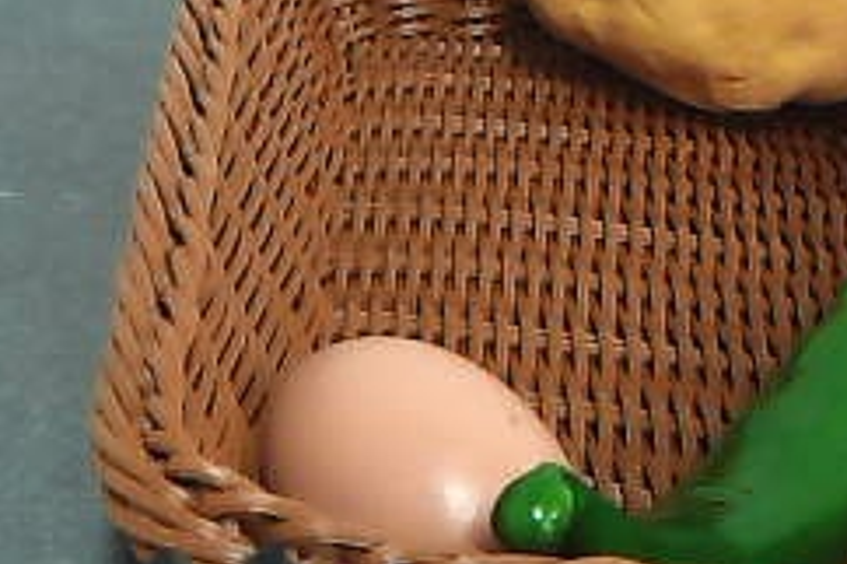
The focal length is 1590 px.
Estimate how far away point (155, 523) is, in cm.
21.2
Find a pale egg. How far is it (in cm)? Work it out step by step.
Position in the image: (404, 443)
Opposite edges: (284, 379), (499, 497)
Size in the image = sqrt((499 - 284)^2 + (497 - 379)^2) = 245 px
True size: about 4.1 cm
Distance = focal length * true size / size in the image = 1590 * 4.1 / 245 = 26.6 cm
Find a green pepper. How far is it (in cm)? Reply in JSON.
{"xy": [824, 425], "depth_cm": 27.1}
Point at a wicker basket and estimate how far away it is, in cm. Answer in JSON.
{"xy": [299, 75], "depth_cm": 37.1}
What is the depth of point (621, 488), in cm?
29.5
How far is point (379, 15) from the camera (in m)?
0.438
